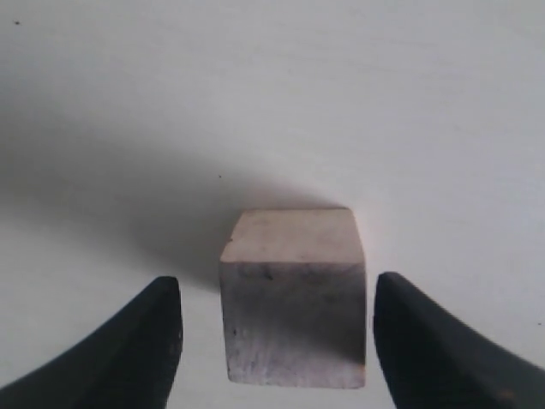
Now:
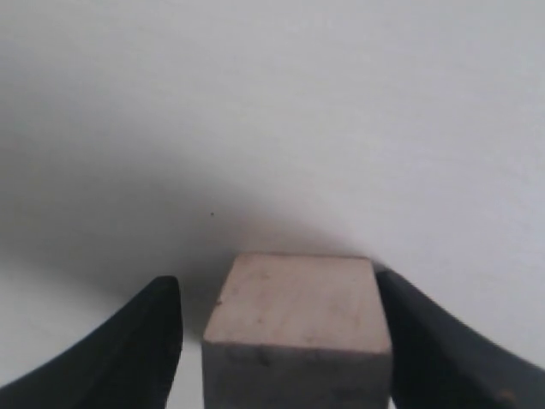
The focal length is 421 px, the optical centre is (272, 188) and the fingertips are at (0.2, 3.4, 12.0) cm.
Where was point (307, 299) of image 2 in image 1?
[300, 235]
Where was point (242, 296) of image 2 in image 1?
[249, 235]
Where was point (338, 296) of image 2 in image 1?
[325, 231]
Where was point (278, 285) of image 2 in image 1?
[278, 227]
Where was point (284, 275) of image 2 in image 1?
[282, 221]
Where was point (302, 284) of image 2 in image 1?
[296, 226]
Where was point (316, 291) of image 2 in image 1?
[307, 230]
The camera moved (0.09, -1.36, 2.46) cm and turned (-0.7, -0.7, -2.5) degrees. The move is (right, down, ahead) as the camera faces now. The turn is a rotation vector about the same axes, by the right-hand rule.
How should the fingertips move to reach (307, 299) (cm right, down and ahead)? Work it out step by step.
Match in image 1: (300, 235)
Lens distortion: small
Without the rotation = (300, 235) rotated by (0.7, 0.7, 2.5) degrees = (303, 231)
Parallax in y = 231 - 299 = -68 px
Pixels from centre = 231 - 188 = 43 px
Depth = (focal length * move down - pixels from centre * move ahead) / parallax = (421 * (-1.36) - 43 * 2.46) / (-68) = (-572.56 - 105.78) / (-68) = -678.34 / (-68) = 10.0 cm
Right of the camera = (x - centre x) * depth / focal length = (307 - 272) * 10.0 / 421 = 0.8 cm
Down from the camera = (y - centre y) * depth / focal length = (299 - 188) * 10.0 / 421 = 2.6 cm
Offset = (right, down, depth) - fingertips = (0.8, 2.6, 10.0) - (0.2, 3.4, 12.0) = (0.6, -0.8, -2.0) cm
Would closing now pinch that exact spot? maybe
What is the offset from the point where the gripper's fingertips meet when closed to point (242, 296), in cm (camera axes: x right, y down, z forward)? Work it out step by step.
Match in image 1: (249, 235)
Lens distortion: small
Without the rotation = (249, 235) rotated by (0.7, 0.7, 2.5) degrees = (252, 229)
Parallax in y = 229 - 296 = -67 px
Pixels from centre = 229 - 188 = 41 px
Depth = (focal length * move down - pixels from centre * move ahead) / parallax = (421 * (-1.36) - 41 * 2.46) / (-67) = (-572.56 - 100.86) / (-67) = -673.42 / (-67) = 10.1 cm
Right of the camera = (x - centre x) * depth / focal length = (242 - 272) * 10.1 / 421 = -0.7 cm
Down from the camera = (y - centre y) * depth / focal length = (296 - 188) * 10.1 / 421 = 2.6 cm
Offset = (right, down, depth) - fingertips = (-0.7, 2.6, 10.1) - (0.2, 3.4, 12.0) = (-0.9, -0.8, -1.9) cm
Would closing now pinch that exact spot? maybe
